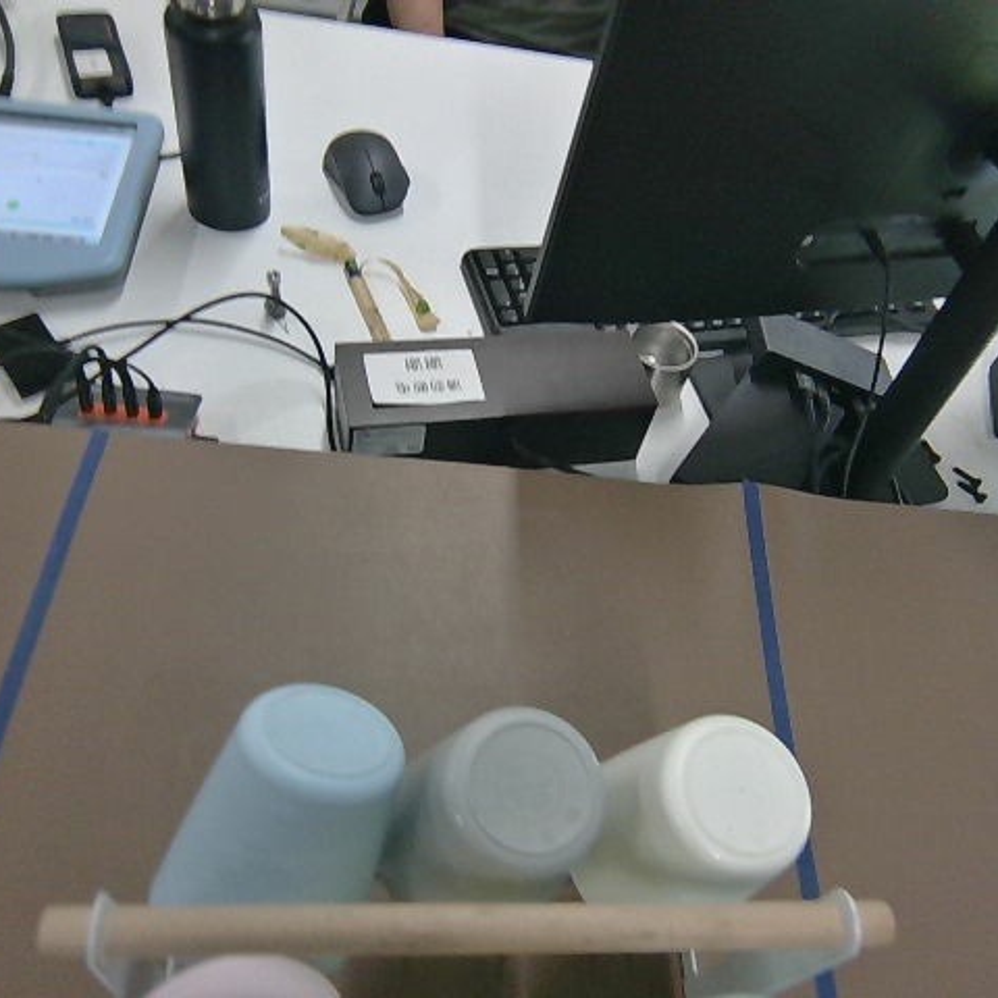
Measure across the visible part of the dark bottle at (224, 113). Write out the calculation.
Physical size ≈ 6.5 cm
Endpoints: (178, 116), (263, 112)
Size in pixels = sqrt((263 - 178)^2 + (116 - 112)^2) = 85 px
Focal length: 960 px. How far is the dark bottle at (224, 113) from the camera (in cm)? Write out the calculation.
Distance = focal length * physical size / size in pixels = 960 * 6.5 / 85 = 73.4 cm
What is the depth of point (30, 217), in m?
0.759
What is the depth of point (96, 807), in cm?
44.3
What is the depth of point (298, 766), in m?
0.303
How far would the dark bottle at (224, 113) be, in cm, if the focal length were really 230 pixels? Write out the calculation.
Distance = focal length * physical size / size in pixels = 230 * 6.5 / 85 = 17.6 cm
